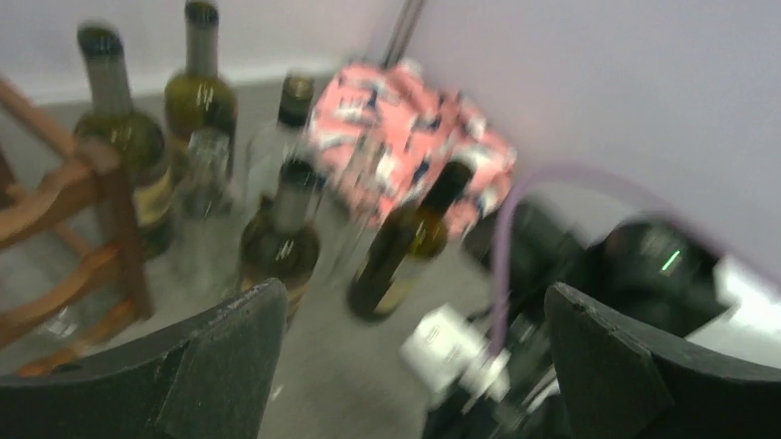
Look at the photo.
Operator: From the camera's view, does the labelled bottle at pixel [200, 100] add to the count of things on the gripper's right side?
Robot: no
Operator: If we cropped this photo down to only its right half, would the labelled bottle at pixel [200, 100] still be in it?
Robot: no
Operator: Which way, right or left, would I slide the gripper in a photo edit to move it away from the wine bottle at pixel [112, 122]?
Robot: right
